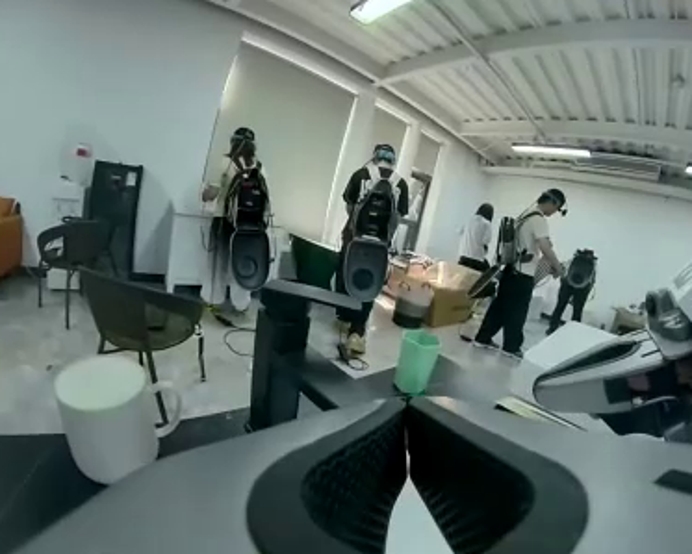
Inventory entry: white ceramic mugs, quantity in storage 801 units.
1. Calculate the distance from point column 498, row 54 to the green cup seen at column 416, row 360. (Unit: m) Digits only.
2.70
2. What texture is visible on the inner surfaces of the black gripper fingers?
A fine, grid-like raised texture
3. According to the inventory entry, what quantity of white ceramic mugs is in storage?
801 units
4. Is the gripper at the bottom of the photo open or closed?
Closed, with the tips together
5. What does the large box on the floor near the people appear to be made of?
The large box appears to be made of cardboard.
